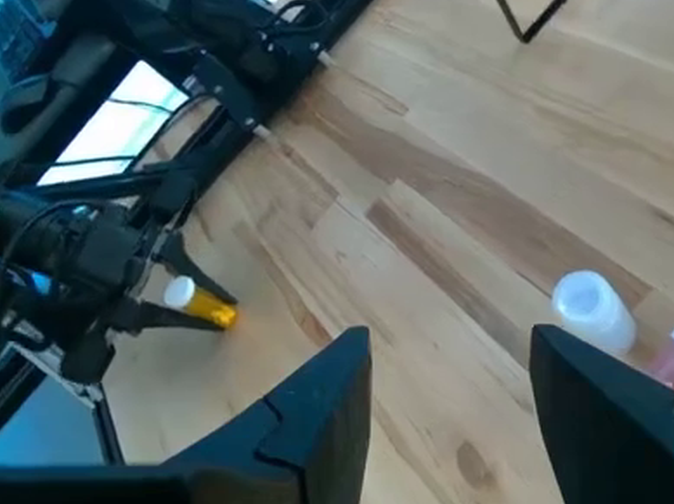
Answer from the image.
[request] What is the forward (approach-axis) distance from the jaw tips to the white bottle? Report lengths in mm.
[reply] 163
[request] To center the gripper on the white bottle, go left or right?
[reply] right
